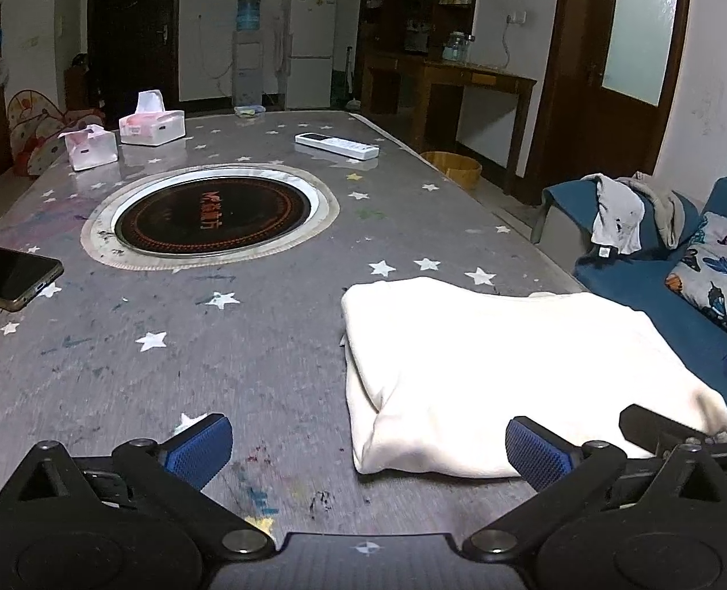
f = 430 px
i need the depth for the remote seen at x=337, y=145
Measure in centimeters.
Roughly 68.4 centimeters.
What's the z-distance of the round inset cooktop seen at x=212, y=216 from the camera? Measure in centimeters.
It's roughly 47.5 centimeters from the lens.
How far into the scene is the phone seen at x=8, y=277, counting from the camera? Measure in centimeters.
About 32.0 centimeters from the camera.
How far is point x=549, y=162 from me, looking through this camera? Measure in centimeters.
It's 231.1 centimeters away.
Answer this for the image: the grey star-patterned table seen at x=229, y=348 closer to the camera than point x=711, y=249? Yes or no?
yes
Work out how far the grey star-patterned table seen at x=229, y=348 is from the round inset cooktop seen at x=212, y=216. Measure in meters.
Somewhere around 0.245 meters.
